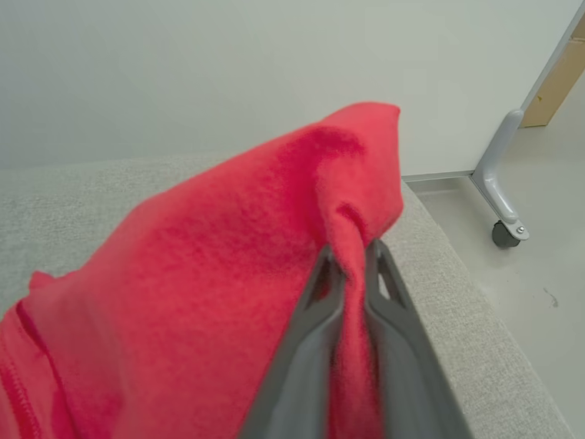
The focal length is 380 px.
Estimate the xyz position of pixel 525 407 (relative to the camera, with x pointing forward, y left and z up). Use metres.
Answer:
(0.215, -0.143, -0.116)

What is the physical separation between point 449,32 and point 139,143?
0.52 m

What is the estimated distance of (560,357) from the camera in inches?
23.05

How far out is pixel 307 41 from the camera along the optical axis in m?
0.55

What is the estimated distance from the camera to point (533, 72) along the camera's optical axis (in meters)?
0.69

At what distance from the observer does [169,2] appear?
0.47 metres

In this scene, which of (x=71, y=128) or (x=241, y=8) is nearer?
(x=241, y=8)

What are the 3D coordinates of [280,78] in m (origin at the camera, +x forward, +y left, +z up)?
(0.581, 0.017, 0.213)

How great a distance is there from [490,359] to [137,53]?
20.69 inches

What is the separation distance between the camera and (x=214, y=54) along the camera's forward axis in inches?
20.96

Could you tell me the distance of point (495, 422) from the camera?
20.6cm

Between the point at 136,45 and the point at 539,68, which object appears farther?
the point at 539,68

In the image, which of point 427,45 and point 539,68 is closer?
point 427,45

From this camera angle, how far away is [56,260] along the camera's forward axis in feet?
0.79

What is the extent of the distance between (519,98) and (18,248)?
2.748 feet

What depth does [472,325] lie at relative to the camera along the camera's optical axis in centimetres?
24.7

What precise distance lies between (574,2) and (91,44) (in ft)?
2.46

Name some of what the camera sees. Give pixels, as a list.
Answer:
- folded red garment (210,285)
